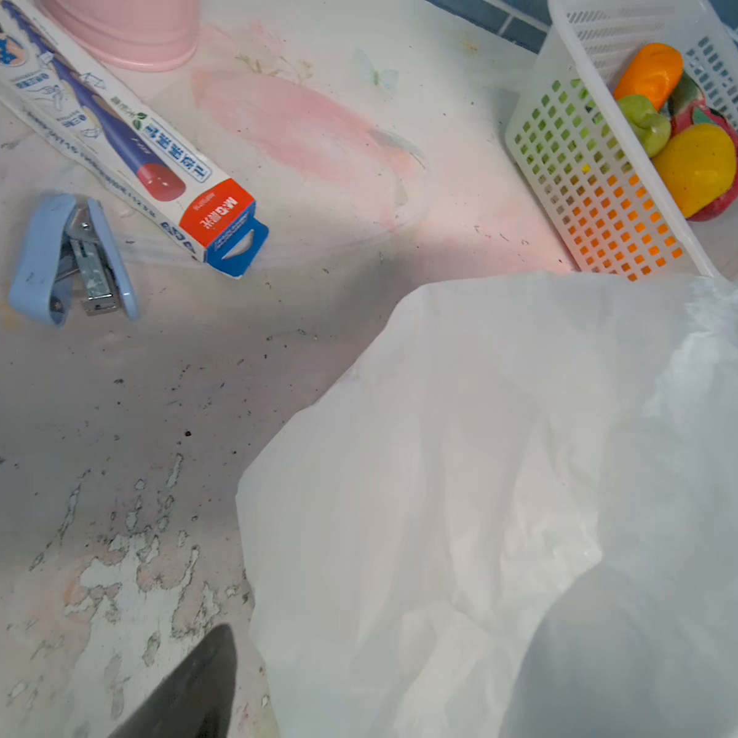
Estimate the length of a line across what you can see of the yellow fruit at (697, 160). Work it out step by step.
True span ≈ 6.6 cm
Endpoints: (681, 133), (719, 196)
Span in the image = sqrt((719 - 681)^2 + (196 - 133)^2) = 74 px
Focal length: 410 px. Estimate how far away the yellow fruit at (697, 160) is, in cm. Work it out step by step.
Distance from the camera = focal length * true span / span in the image = 410 * 6.6 / 74 = 36.6 cm
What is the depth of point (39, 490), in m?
0.19
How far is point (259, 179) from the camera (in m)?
0.28
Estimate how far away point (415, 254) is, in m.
0.33
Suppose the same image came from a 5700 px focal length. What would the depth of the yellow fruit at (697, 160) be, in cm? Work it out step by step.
Distance from the camera = focal length * true span / span in the image = 5700 * 6.6 / 74 = 508.4 cm
